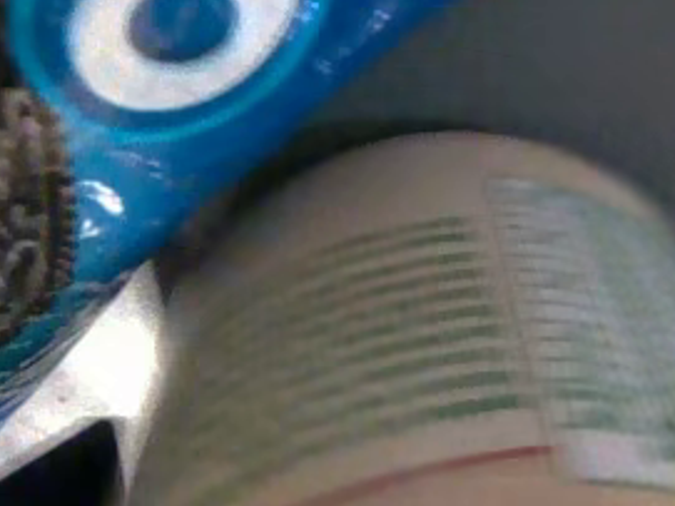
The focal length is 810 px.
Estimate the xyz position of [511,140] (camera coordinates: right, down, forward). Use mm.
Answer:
(20, -13, 90)

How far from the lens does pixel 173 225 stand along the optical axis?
7.4 centimetres

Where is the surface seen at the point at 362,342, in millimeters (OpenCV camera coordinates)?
(2, 8, 71)

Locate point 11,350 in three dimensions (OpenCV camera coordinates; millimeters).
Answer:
(-29, 9, 79)

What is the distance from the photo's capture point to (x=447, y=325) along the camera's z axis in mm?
70

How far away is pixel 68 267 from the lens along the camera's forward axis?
72 millimetres

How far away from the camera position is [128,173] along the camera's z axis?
0.218 ft

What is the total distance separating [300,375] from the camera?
0.234 ft

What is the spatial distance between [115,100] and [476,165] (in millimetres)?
40

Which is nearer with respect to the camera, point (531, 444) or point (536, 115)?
point (531, 444)

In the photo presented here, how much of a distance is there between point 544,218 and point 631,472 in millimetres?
29

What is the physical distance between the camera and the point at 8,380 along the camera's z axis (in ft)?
0.276

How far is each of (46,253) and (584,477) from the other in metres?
0.046

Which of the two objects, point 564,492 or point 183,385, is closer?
point 564,492

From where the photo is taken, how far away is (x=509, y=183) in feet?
0.277

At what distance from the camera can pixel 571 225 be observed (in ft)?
0.268

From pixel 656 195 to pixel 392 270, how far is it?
38 mm

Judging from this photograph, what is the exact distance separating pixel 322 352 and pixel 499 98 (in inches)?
1.39

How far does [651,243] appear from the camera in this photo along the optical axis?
88mm

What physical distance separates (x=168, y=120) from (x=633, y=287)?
4.7 cm
